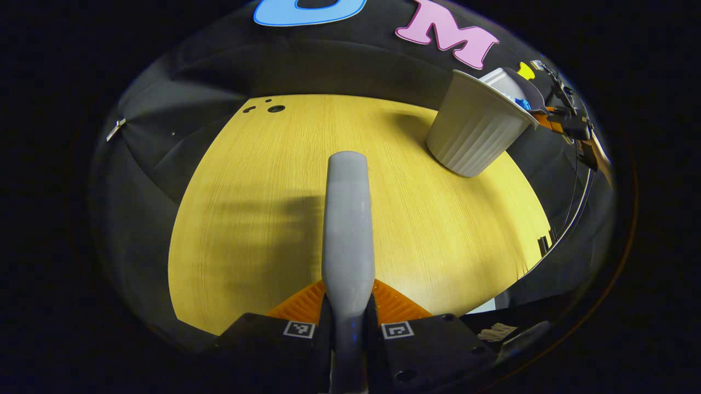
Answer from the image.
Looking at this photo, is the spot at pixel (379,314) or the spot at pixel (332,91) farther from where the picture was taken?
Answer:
spot at pixel (332,91)
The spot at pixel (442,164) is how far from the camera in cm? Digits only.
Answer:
38.3
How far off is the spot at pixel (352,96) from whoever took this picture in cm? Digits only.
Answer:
53.9
